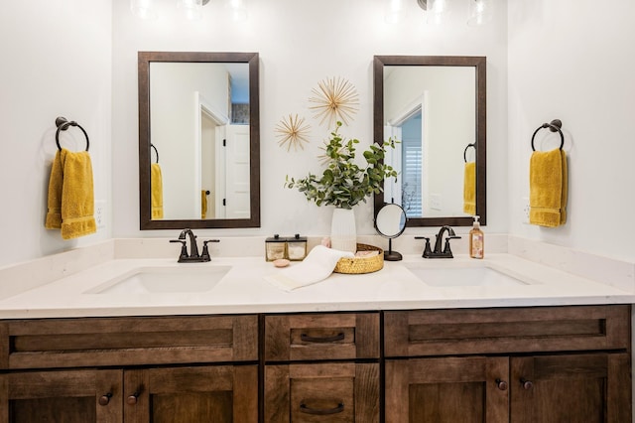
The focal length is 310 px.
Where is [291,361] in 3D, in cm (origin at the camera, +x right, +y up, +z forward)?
(-8, -48, 100)

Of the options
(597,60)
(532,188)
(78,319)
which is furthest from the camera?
(532,188)

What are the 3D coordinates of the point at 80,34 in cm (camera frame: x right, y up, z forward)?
(-104, 78, 138)

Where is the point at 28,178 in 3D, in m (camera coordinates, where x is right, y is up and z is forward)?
(-1.03, 0.12, 1.12)

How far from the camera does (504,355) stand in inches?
40.7

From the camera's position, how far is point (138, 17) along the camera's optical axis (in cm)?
159

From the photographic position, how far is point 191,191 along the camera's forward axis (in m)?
1.61

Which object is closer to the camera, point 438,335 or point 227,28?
point 438,335

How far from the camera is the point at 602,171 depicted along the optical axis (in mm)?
1169

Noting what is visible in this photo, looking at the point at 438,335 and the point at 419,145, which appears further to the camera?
the point at 419,145

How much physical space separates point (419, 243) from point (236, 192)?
996 mm

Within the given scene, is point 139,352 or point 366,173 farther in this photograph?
point 366,173

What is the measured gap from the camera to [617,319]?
1043mm

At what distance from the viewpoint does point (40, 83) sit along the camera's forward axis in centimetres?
117

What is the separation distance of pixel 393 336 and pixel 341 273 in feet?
1.28

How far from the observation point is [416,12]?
166cm

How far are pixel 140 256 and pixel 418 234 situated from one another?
1449mm

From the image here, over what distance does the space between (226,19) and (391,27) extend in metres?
0.86

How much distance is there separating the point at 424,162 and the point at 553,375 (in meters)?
1.02

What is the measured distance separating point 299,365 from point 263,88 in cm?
132

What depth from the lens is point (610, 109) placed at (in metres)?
1.13

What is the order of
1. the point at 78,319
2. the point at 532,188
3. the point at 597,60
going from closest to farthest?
the point at 78,319, the point at 597,60, the point at 532,188

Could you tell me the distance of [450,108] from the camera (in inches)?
65.4
